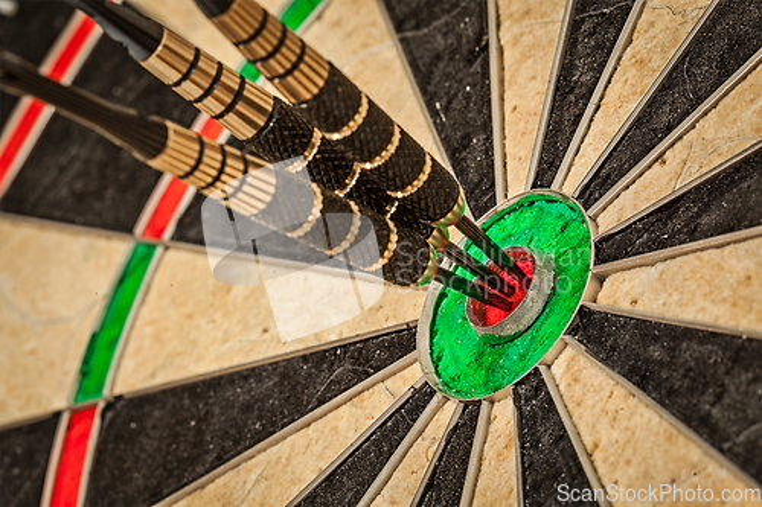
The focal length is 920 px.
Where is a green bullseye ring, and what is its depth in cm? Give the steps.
Position in the image: (526, 350)
Endpoints: (442, 392), (576, 204)
Size in pixels = sqrt((576 - 442)^2 + (392 - 204)^2) = 231 px
Actual size ≈ 3.5 cm
Depth = focal length * actual size / size in pixels = 920 * 3.5 / 231 = 13.9 cm
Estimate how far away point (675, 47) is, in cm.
13.4
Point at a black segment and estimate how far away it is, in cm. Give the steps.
Position in the image: (223, 417)
Endpoints: (92, 475), (415, 332)
Size in pixels = sqrt((415 - 92)^2 + (475 - 332)^2) = 353 px
Actual size ≈ 6.0 cm
Depth = focal length * actual size / size in pixels = 920 * 6.0 / 353 = 15.6 cm
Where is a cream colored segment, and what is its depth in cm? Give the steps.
Position in the image: (226, 323)
Endpoints: (131, 332), (421, 302)
Size in pixels = sqrt((421 - 131)^2 + (332 - 302)^2) = 292 px
Actual size ≈ 5.3 cm
Depth = focal length * actual size / size in pixels = 920 * 5.3 / 292 = 16.7 cm
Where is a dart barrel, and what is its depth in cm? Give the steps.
Position in the image: (296, 207)
Endpoints: (168, 146), (433, 268)
Size in pixels = sqrt((433 - 168)^2 + (268 - 146)^2) = 292 px
Actual size ≈ 3.7 cm
Depth = focal length * actual size / size in pixels = 920 * 3.7 / 292 = 11.7 cm
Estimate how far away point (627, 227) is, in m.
0.129
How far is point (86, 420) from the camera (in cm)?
16.6
